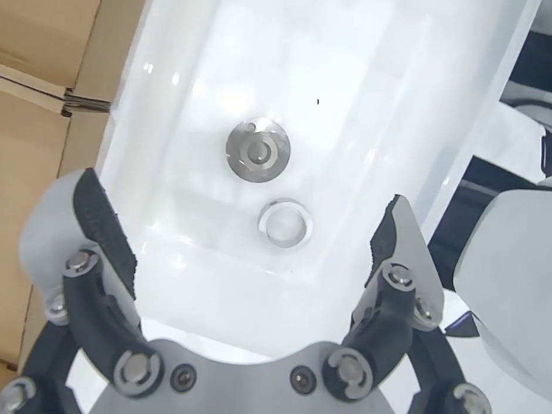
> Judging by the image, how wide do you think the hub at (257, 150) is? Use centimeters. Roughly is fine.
5 cm
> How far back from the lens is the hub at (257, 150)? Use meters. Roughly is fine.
0.23 m
